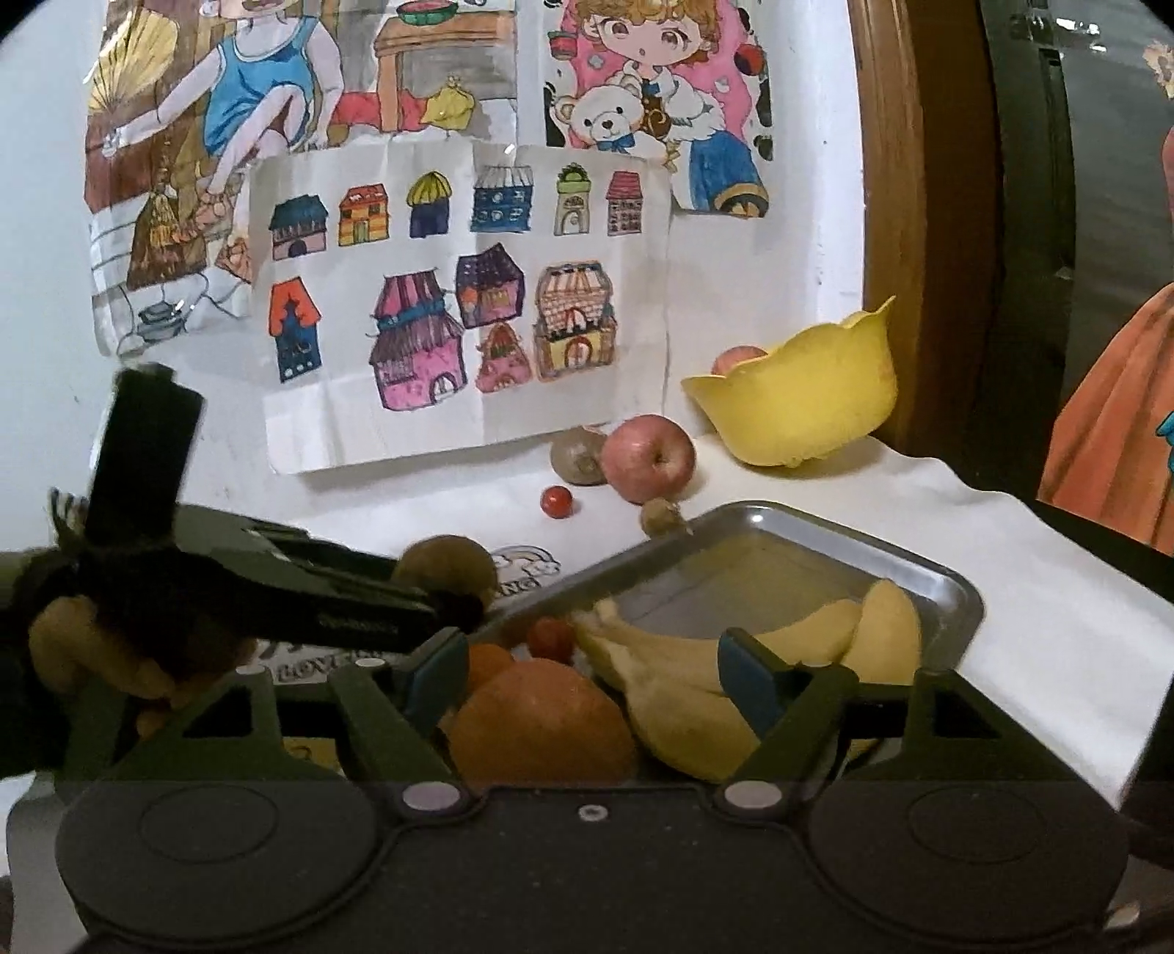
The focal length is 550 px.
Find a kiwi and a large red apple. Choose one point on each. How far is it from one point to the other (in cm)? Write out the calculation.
Kiwi: at (577, 448), depth ≈ 45.4 cm
Large red apple: at (650, 459), depth ≈ 40.8 cm
Offset across the image ≈ 5.7 cm
Depth offset = 45.4 - 40.8 = 4.6 cm
Distance = √(offset across the image² + depth offset²) = √(5.7² + 4.6²) = 7.3 cm
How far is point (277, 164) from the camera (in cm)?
30.9
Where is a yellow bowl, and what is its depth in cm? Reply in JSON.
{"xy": [792, 405], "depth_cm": 40.0}
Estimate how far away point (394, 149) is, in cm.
34.1
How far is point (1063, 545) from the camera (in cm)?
33.4
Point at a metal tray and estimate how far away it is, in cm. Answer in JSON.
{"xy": [756, 564], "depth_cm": 35.2}
